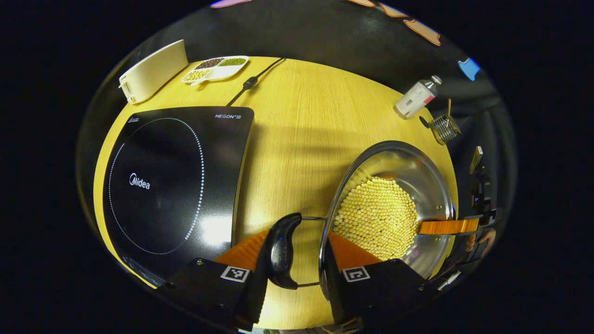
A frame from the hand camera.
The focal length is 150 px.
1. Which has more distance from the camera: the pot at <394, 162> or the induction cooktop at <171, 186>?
pot
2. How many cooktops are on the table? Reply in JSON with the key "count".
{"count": 1}
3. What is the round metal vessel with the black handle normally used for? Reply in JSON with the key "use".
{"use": "cooking food"}
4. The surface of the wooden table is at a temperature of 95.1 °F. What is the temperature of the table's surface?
95.1 °F
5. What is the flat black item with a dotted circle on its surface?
An induction cooktop
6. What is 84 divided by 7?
12
